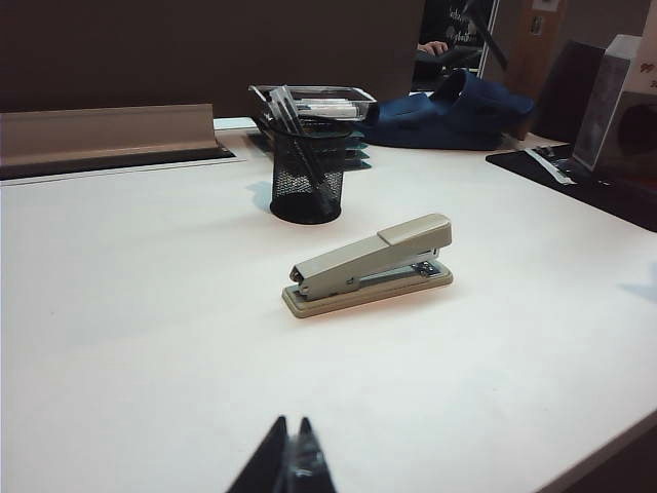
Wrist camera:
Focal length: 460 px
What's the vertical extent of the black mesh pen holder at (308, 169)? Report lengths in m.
0.095 m
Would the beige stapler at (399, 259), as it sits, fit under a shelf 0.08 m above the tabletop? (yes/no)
Yes
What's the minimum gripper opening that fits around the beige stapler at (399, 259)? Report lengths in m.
0.051 m
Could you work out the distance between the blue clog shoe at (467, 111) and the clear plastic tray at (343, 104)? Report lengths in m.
0.215 m
